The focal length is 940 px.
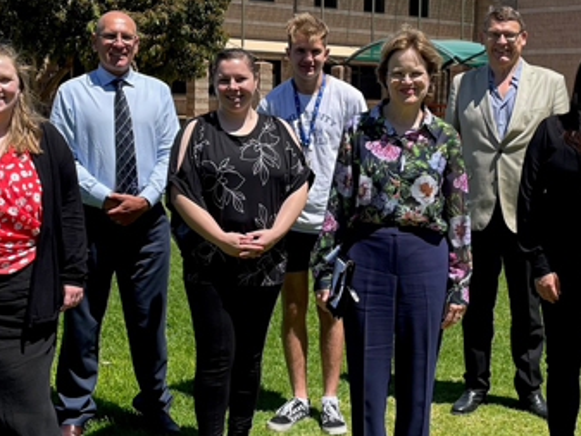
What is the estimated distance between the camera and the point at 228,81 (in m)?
4.10

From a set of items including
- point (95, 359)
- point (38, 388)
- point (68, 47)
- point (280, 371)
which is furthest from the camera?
point (68, 47)

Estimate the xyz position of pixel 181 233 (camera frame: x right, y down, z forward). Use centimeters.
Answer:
(-49, 7, 429)

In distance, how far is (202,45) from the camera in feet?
97.0

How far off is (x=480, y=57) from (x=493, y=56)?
659 inches

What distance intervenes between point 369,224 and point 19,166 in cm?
142

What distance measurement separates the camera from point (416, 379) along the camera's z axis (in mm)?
3892

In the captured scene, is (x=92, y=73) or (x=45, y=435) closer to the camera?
(x=45, y=435)

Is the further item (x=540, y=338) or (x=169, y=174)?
(x=540, y=338)

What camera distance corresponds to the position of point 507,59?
5.09 m

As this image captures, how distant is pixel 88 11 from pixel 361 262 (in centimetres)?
2493

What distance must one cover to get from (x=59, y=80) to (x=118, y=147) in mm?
28905

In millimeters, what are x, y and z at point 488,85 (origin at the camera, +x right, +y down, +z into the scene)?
(1101, -737, 5169)

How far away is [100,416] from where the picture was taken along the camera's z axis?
523 centimetres

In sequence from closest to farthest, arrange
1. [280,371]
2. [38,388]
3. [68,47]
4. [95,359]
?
[38,388], [95,359], [280,371], [68,47]

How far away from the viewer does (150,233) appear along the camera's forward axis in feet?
15.7

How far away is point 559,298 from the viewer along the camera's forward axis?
406 cm

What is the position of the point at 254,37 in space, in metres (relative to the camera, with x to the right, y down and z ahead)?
(-1.47, -7.41, 38.41)

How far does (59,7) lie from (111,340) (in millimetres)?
22041

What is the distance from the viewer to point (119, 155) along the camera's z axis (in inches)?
186

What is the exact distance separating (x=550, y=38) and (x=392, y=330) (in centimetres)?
3556

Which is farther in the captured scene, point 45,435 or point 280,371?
point 280,371

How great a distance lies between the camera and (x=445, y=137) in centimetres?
393
